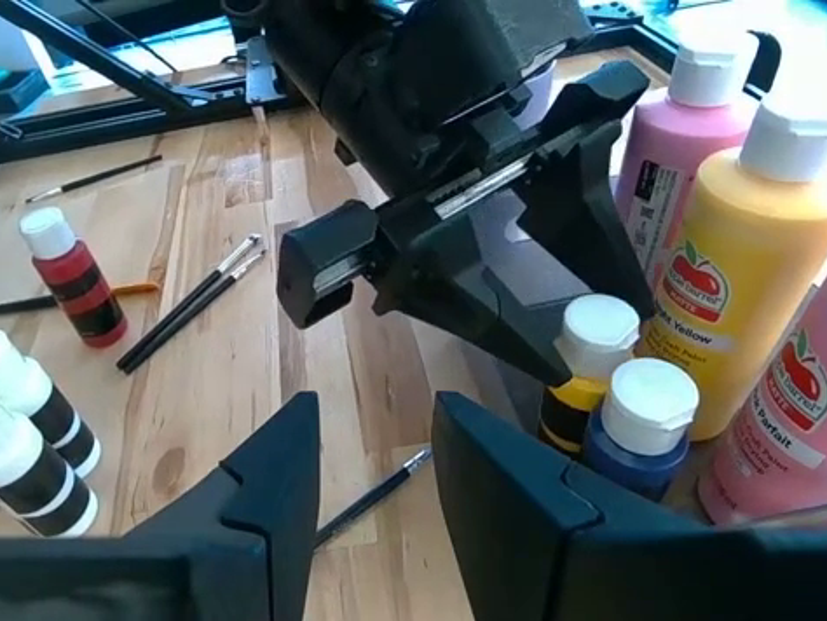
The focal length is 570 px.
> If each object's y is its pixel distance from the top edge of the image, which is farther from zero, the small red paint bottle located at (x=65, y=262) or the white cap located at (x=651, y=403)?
the white cap
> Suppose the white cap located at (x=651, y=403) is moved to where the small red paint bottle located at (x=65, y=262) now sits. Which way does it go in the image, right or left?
left
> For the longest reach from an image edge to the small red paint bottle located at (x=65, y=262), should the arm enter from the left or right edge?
right
